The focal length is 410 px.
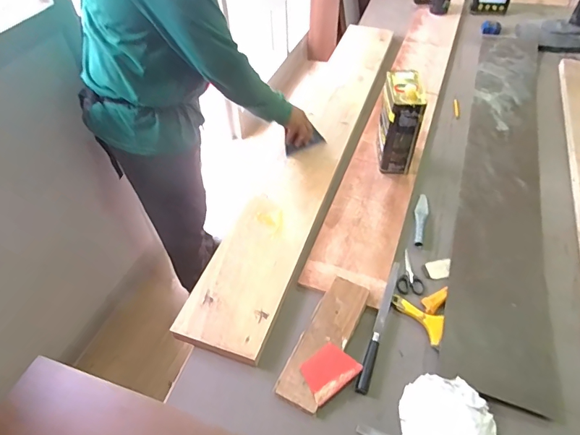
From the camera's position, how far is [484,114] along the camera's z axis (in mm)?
1416

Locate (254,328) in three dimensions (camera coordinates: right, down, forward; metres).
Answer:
(-0.077, 0.239, 0.879)

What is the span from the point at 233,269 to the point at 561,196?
0.931m

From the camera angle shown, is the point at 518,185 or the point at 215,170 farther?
the point at 215,170

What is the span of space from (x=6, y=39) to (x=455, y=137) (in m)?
1.301

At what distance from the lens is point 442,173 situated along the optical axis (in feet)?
4.049

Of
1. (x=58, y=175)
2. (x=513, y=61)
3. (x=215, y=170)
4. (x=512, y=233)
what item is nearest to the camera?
(x=512, y=233)

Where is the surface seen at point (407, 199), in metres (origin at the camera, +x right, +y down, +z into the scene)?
(0.333, -0.050, 1.158)

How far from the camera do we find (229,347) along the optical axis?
0.847 meters

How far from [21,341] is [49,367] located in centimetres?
74.3

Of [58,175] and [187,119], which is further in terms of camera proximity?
[58,175]

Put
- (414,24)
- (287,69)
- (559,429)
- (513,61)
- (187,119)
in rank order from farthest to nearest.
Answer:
(287,69)
(414,24)
(513,61)
(187,119)
(559,429)

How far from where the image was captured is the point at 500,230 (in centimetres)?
106.8

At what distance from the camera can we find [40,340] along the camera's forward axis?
4.639ft

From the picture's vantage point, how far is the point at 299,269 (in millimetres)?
1001

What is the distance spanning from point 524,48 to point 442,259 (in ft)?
3.870

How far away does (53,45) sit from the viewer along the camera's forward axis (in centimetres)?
112.0

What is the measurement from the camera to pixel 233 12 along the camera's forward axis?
2.248 metres

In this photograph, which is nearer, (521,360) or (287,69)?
(521,360)

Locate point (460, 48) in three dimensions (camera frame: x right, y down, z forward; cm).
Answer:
(71.5, -70.9, 171.7)

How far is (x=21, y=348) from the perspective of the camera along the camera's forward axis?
4.501 ft

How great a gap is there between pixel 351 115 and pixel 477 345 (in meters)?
0.840

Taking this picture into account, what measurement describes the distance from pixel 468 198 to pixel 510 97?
0.564m
